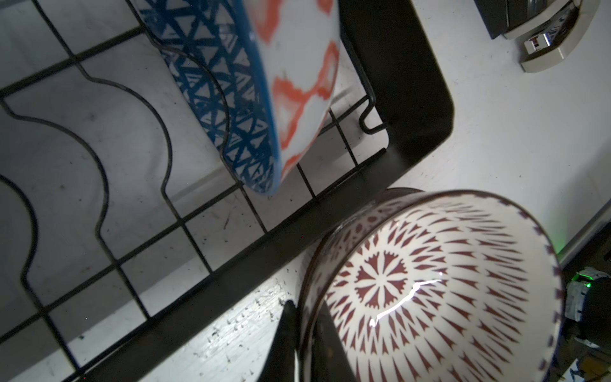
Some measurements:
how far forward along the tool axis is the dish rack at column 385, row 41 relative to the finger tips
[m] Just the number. 0.077
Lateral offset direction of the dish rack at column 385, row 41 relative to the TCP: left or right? right
